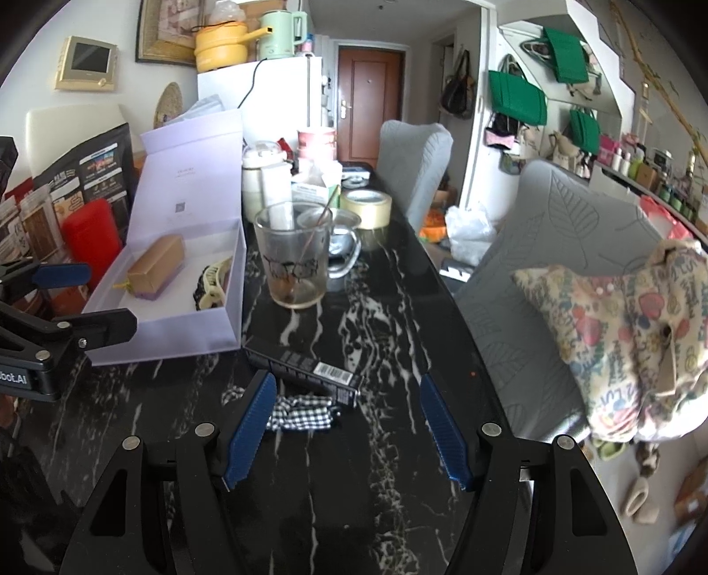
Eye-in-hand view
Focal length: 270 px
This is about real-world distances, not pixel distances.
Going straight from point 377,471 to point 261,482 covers 93 millimeters.
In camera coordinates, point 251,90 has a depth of 753 millimeters.
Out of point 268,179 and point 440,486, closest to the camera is point 440,486.
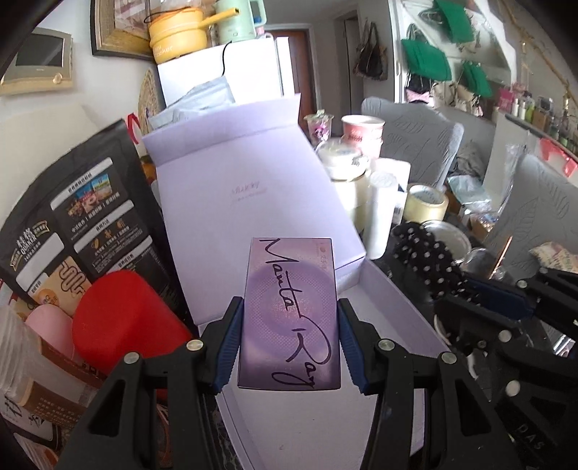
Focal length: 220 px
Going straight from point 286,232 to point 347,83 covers 3048 millimeters.
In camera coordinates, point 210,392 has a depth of 64 millimeters.
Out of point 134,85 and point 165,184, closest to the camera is point 165,184.
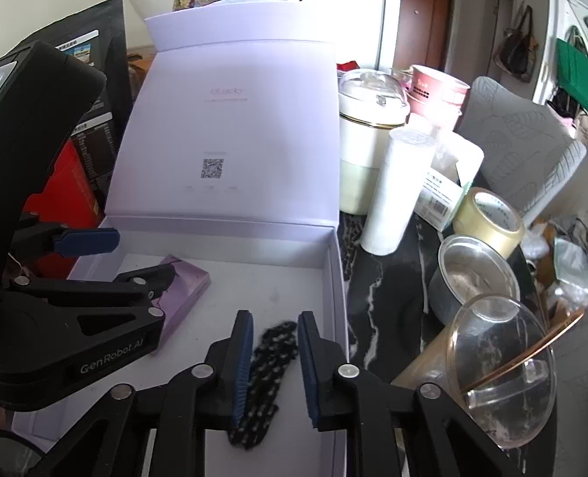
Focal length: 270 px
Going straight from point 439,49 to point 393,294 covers 3804 millimeters.
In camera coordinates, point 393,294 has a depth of 250 millimeters.
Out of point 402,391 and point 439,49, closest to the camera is point 402,391.
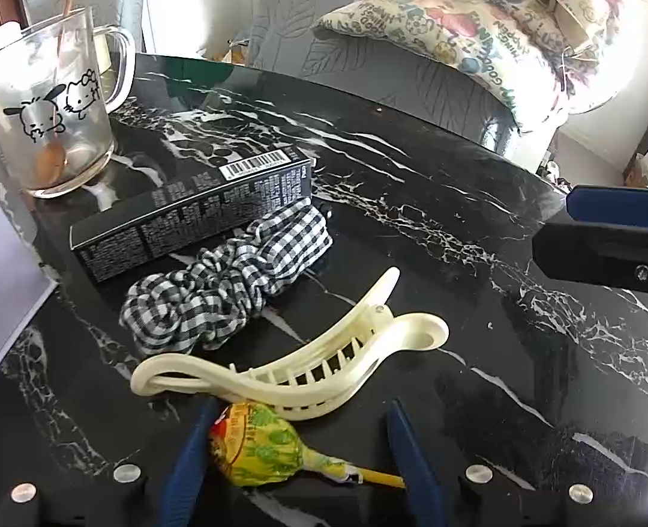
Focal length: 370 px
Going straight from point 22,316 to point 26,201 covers 111 millimeters.
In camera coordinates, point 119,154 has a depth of 220 millimeters.
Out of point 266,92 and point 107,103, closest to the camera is point 107,103.
